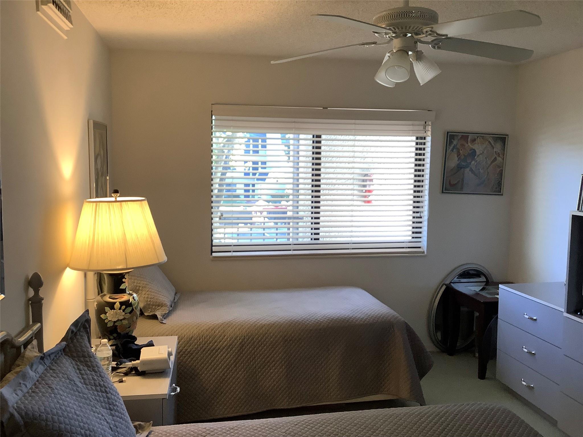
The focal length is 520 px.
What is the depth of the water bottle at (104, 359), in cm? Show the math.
Edges: (103, 339), (110, 378)
True size ~ 16.5 cm
Apparent size = sqrt((110 - 103)**2 + (378 - 339)**2) = 40 px
Depth = focal length * true size / apparent size = 520 * 16.5 / 40 = 214.5 cm
